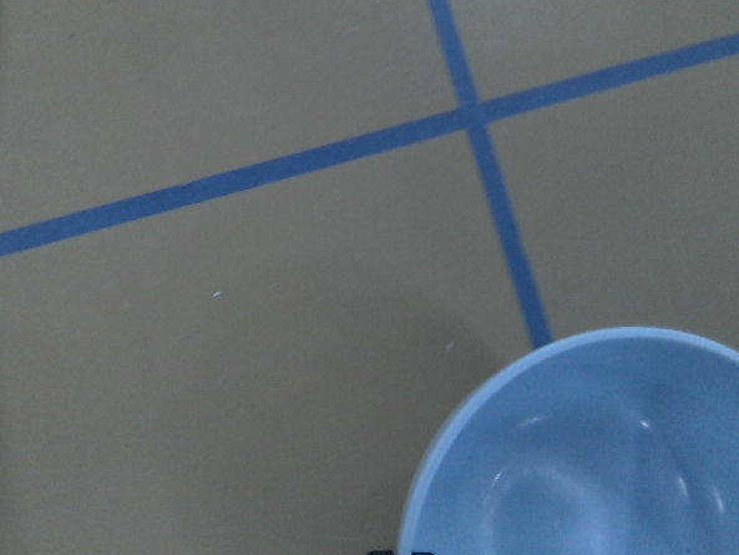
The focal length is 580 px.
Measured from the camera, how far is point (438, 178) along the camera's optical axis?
11.08 inches

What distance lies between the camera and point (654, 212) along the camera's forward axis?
0.291 metres

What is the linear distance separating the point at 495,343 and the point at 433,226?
0.207 ft

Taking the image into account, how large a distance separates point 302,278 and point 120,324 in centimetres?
8.4

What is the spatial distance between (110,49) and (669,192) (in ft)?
0.929

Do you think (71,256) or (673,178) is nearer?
(71,256)

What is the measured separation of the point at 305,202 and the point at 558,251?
0.408 feet

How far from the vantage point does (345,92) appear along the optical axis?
28.2 centimetres

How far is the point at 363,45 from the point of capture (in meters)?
0.286

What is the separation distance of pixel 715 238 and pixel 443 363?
0.503 ft

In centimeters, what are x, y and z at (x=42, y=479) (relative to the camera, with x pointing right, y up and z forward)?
(-14.3, -8.8, 25.0)

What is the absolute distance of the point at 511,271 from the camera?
280mm

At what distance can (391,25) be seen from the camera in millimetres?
289

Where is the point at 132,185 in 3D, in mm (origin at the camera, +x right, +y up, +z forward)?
(-110, 43, 266)

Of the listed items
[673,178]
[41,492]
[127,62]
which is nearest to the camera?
[41,492]

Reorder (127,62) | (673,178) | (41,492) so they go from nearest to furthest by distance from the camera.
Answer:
(41,492), (127,62), (673,178)

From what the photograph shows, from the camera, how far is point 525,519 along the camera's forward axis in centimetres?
21.7

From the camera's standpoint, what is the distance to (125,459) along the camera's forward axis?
0.254 m

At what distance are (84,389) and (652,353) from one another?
23.0 cm

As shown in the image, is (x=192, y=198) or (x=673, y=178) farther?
(x=673, y=178)

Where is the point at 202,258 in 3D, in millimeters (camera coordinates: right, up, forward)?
(-77, 9, 266)

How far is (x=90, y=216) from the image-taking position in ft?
0.862

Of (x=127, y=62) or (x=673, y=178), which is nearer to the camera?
(x=127, y=62)
